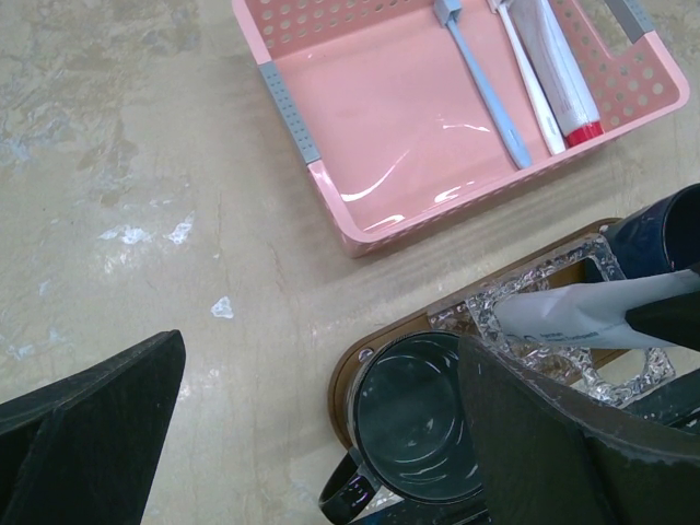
Would point 434,95 be farther from the viewpoint than point 369,389? Write 1 for yes and 0 for no.
1
camera to point 503,308 longer than camera to point 493,391? Write 1 for yes and 0 for no.
1
Quick sanity check: point 63,264 more than 20 cm out from the camera? Write 1 for yes and 0 for no.
1
How far would I have to move to get from point 108,300 to point 493,391 in a straight line, in cm? A rough figure will do.
32
What depth would a depth sensor at the camera report for point 386,403, in cm? A rough figure will do.
33
So how far away from us is point 108,300 in this picture, in cm? A rough figure will do.
35
I'm wondering how far point 63,264 is from point 434,95. (Unit: cm) A rough figure will do.
34
Distance, point 503,308 to point 386,403, in cm? A rough figure will do.
11
